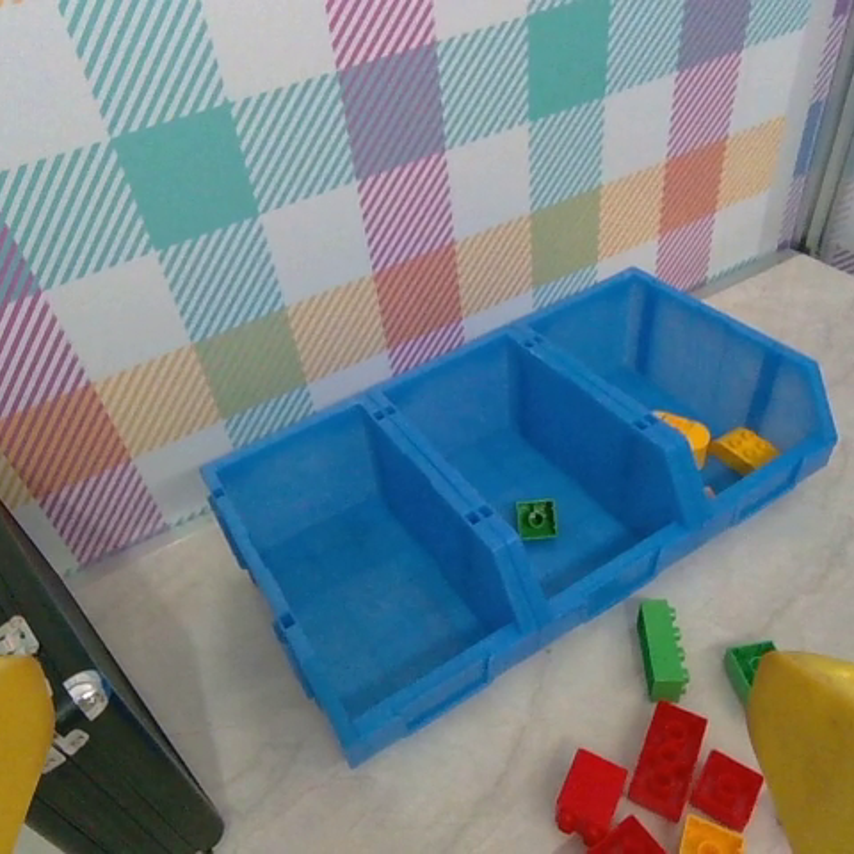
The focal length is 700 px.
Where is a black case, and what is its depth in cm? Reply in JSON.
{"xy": [120, 792], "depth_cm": 34.4}
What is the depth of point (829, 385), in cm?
68.8
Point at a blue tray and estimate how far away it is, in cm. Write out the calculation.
Position in the image: (369, 516)
Edge pixels: (468, 346), (602, 611)
Size in the image = √((602 − 468)² + (611 − 346)²) = 297 px
True size ≈ 24.9 cm
Depth = focal length × true size / size in the image = 700 × 24.9 / 297 = 58.7 cm
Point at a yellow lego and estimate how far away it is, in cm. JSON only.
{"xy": [741, 449], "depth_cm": 61.2}
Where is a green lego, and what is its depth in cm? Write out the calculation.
Position in the image: (660, 641)
Edge pixels: (654, 600), (670, 699)
Size in the image = √((670 − 654)² + (699 − 600)²) = 100 px
True size ≈ 6.7 cm
Depth = focal length × true size / size in the image = 700 × 6.7 / 100 = 46.9 cm
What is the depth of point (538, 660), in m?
0.52
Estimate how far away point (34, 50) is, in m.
0.43
